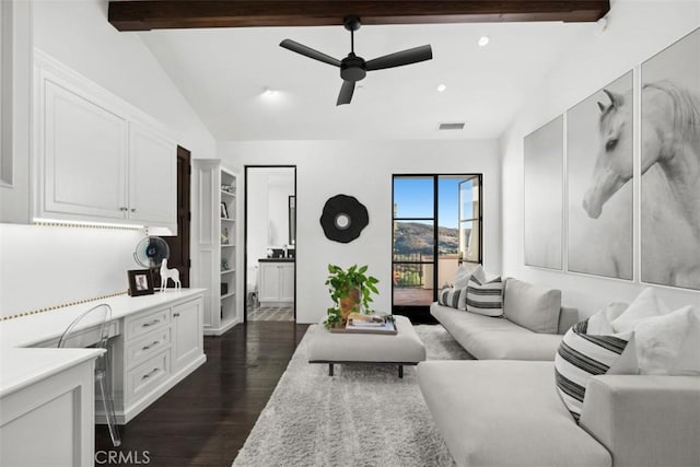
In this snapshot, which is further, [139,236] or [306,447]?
[139,236]

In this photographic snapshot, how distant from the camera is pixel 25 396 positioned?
1.05 metres

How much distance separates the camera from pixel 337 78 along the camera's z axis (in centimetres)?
407

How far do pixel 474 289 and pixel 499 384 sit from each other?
7.04 feet

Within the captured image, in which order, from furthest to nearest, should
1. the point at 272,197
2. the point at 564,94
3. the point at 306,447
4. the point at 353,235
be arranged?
1. the point at 272,197
2. the point at 353,235
3. the point at 564,94
4. the point at 306,447

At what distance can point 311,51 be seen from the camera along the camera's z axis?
276cm

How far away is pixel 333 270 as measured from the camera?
3.48 meters

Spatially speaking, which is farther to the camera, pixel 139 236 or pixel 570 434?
pixel 139 236

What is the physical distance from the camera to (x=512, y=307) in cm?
361

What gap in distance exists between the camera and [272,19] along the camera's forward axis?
3055mm

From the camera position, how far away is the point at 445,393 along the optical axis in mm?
1824

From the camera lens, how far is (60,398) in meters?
1.18

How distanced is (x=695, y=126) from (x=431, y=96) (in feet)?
8.87

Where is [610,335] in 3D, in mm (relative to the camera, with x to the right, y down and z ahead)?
(1185, 462, 1601)

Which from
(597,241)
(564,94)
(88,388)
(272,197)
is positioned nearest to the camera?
(88,388)

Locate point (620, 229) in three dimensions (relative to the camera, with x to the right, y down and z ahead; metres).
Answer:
(2.06, -0.03, 2.69)

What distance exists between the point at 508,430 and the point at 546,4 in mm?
3226

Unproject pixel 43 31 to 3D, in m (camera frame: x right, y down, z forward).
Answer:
(-2.13, -1.41, 2.45)

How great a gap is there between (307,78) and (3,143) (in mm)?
3370

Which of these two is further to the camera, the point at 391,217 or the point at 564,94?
the point at 391,217

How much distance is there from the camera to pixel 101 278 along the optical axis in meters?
2.92

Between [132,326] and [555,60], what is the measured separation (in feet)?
14.9

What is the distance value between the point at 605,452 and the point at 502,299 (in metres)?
2.57
